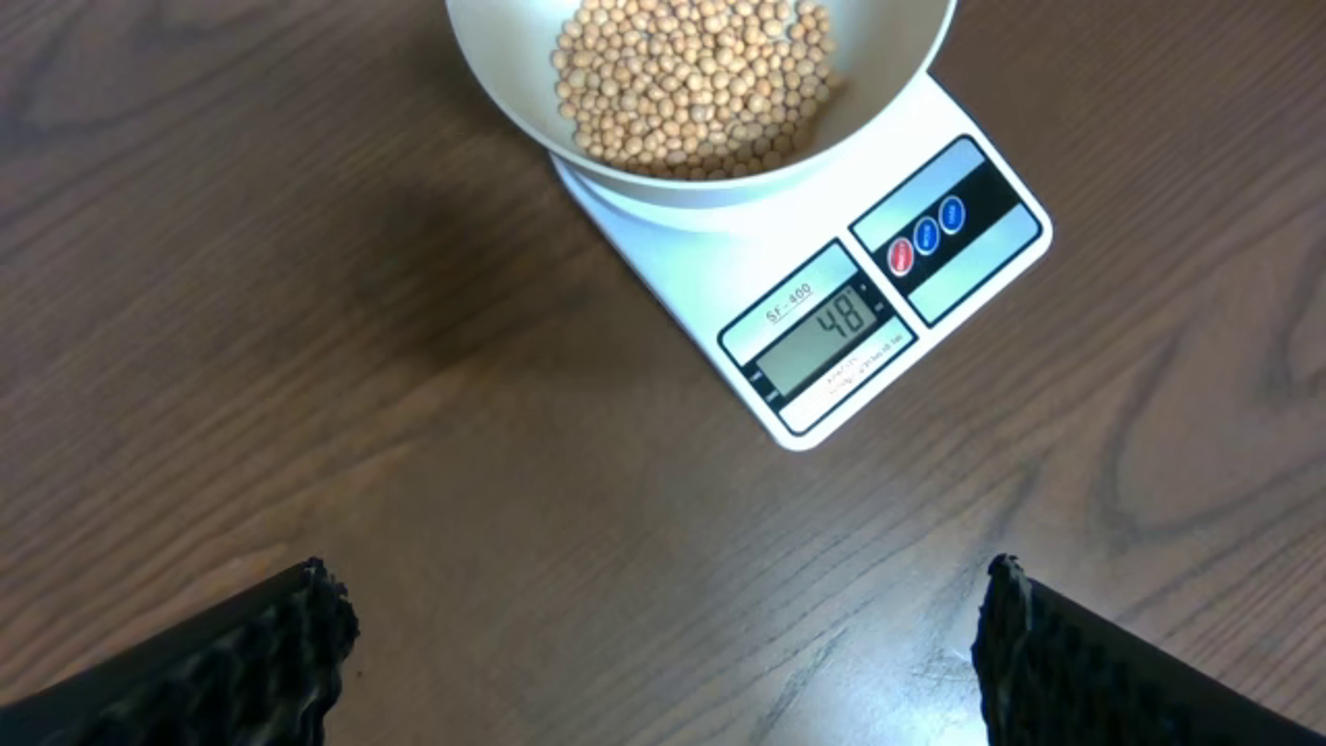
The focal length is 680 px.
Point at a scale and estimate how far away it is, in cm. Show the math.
Pixel: (817, 280)
Opposite edges: (672, 312), (942, 87)
Size in the image = sqrt((942 - 672)**2 + (312 - 87)**2) = 351 px
Physical size ~ 15.5 cm
Distance from the camera = focal length * physical size / size in the image = 680 * 15.5 / 351 = 30.0 cm
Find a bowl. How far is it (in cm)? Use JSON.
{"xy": [891, 52], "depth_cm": 23.2}
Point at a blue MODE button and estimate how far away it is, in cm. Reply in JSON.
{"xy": [949, 208], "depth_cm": 28.9}
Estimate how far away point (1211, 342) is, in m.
0.29
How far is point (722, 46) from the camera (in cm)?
27.5
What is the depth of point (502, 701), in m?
0.29
